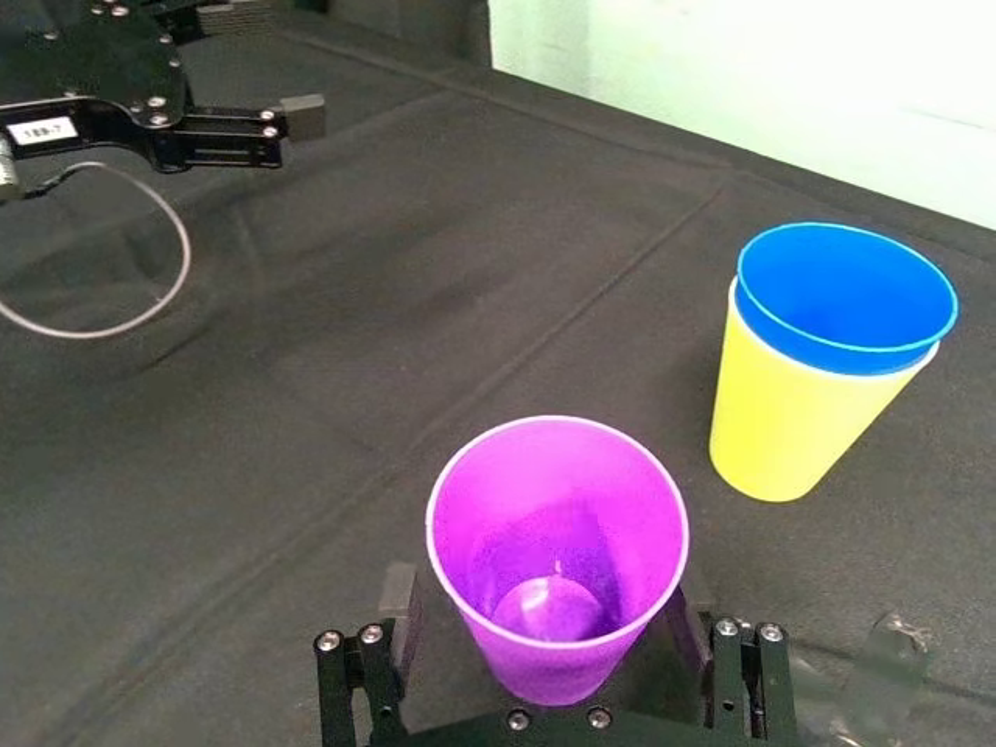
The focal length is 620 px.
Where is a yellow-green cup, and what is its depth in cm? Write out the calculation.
Position in the image: (786, 428)
Edges: (708, 442), (896, 240)
Span in the image = √((896 − 708)² + (442 − 240)²) = 276 px
True span ≈ 9.8 cm
Distance = focal length × true span / span in the image = 620 × 9.8 / 276 = 22.0 cm
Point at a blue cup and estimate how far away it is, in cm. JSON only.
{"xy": [844, 298], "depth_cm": 21.9}
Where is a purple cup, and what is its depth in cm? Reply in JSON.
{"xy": [559, 562], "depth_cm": 21.6}
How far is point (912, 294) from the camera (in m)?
0.197
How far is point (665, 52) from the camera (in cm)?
71.8
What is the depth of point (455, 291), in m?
0.342
